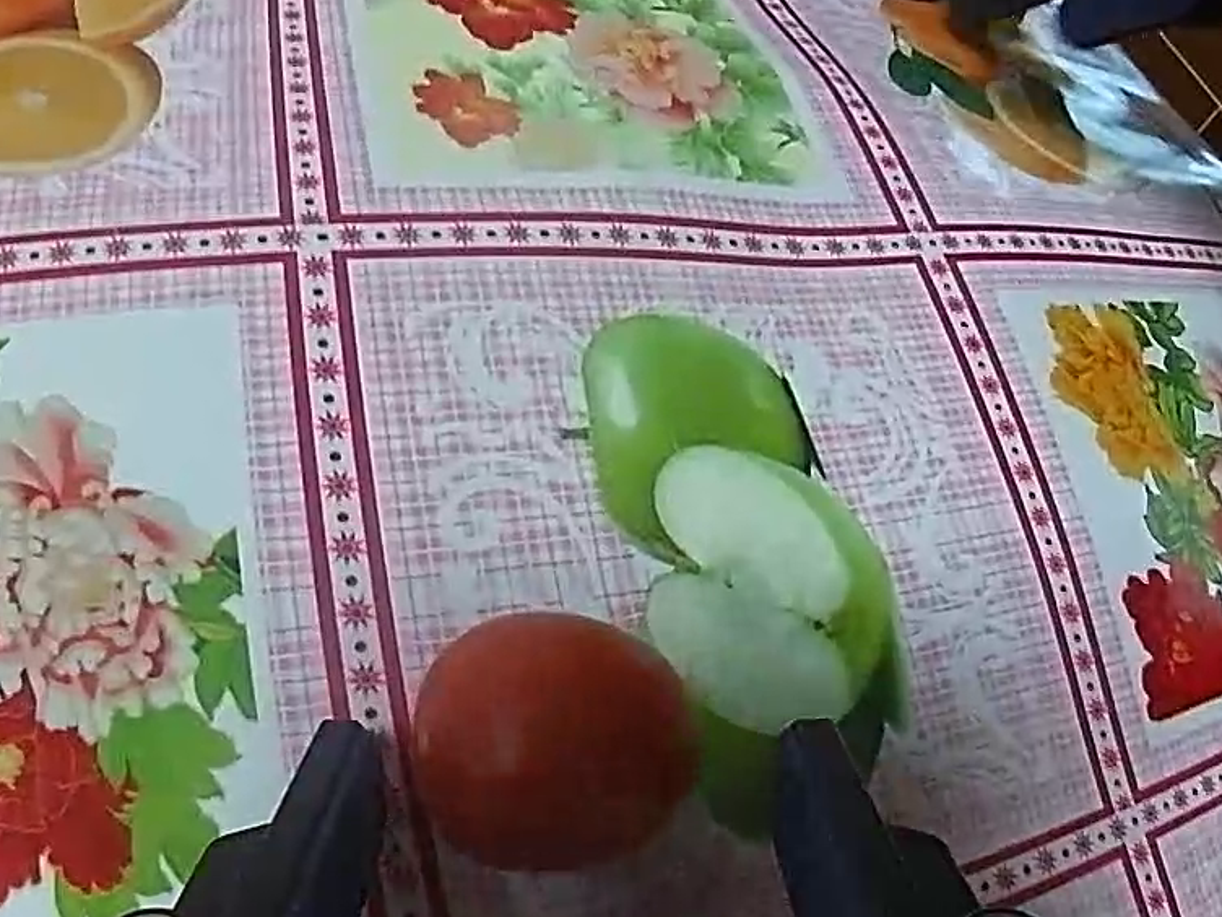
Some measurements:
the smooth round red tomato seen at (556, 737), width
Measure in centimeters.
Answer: Somewhere near 3.4 cm.
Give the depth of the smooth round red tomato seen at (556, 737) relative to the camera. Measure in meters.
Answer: The camera is 0.109 m from the smooth round red tomato seen at (556, 737).
